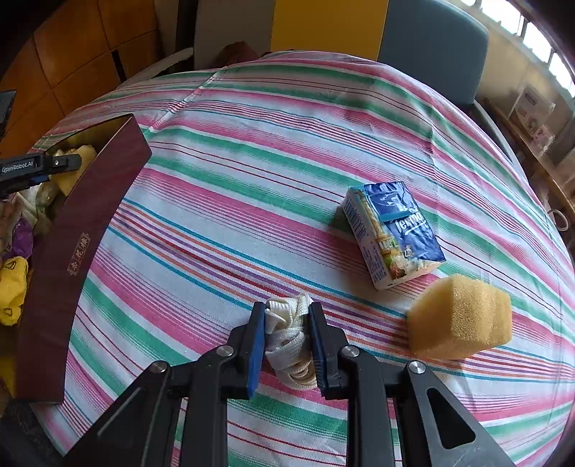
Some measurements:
(1) Compute the depth of the striped tablecloth located at (252, 180) in camera coordinates. (in centimetres)
Solution: 17.7 cm
(2) Compute the depth of the blue tissue pack located at (394, 234) in camera coordinates. (in centimetres)
Solution: 13.0 cm
(3) Compute the depth of the point at (117, 285) in camera coordinates. (in centimetres)
Solution: 13.0 cm
(4) Compute the depth of the point at (446, 153) in camera coordinates. (in centimetres)
Solution: 20.8 cm
(5) Compute the depth of the point at (243, 80) in camera coordinates. (in centimetres)
Solution: 26.2 cm
